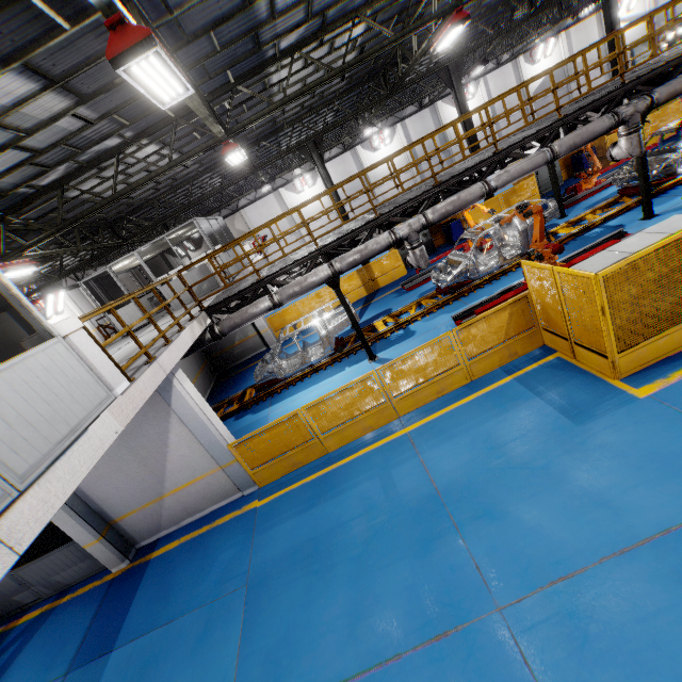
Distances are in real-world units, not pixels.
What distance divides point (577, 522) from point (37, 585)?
12292mm

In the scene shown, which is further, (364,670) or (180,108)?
(180,108)

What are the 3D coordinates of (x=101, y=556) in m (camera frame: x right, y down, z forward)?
(-5.85, 5.28, 8.34)

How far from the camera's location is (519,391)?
24.3 feet

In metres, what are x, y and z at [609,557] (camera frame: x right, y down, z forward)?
(3.38, 2.73, 4.30)

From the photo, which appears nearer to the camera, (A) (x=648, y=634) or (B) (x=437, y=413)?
(A) (x=648, y=634)

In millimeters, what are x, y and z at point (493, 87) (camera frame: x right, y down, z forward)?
(13705, -22683, 30562)

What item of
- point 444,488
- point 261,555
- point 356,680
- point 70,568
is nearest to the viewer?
point 356,680

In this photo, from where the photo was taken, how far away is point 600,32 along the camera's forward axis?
30141 mm

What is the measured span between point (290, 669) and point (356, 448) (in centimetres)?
416

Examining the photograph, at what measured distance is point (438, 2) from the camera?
11727mm

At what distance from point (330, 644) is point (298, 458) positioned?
4.04 metres

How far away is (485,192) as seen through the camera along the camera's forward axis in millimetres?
9797

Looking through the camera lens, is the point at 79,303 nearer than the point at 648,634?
No

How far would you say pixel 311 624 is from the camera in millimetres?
5273

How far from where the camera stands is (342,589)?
552cm

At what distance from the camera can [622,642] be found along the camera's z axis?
12.0 ft

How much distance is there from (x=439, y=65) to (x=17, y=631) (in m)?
25.3

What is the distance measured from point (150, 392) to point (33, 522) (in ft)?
9.51

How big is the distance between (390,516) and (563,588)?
2.74 metres

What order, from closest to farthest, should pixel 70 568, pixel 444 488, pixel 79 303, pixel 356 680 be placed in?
pixel 356 680 < pixel 444 488 < pixel 70 568 < pixel 79 303

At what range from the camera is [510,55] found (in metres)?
28.2

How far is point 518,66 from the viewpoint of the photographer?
3017cm
